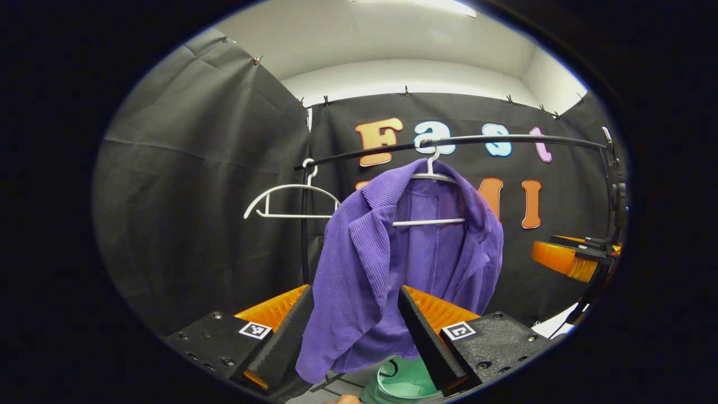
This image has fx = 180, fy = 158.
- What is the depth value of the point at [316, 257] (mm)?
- 958 mm
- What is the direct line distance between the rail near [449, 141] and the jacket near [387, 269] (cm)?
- 28.9 cm
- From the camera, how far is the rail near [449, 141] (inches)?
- 11.9 in
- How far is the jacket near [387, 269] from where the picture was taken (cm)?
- 24.0 cm
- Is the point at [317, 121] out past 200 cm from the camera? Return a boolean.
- false
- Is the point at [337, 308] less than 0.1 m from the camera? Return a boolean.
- false
